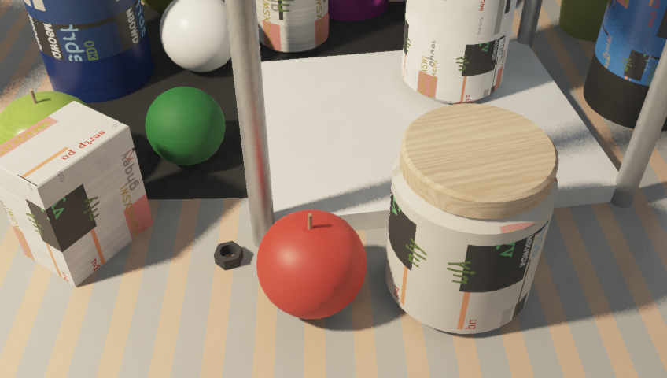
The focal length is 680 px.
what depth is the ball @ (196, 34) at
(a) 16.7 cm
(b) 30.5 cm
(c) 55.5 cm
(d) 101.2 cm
c
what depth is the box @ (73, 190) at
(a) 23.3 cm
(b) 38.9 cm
b
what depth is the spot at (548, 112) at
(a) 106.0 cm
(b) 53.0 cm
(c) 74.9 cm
b
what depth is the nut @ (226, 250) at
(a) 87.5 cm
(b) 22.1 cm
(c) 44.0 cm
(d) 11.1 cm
c
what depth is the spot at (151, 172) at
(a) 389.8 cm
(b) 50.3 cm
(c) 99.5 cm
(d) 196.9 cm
b
